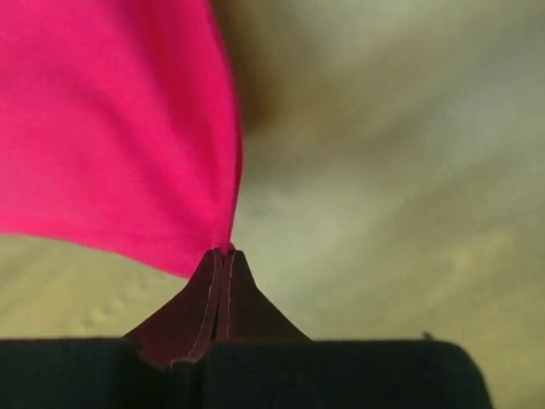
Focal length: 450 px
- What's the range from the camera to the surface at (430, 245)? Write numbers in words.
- Twenty-two centimetres.
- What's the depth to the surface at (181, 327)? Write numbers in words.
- Eight centimetres.
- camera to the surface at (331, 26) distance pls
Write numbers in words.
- Twenty centimetres.
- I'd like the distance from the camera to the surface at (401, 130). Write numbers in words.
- Twenty centimetres.
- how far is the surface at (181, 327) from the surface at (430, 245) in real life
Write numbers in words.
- Seventeen centimetres.
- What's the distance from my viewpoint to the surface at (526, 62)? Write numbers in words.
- Eighteen centimetres.
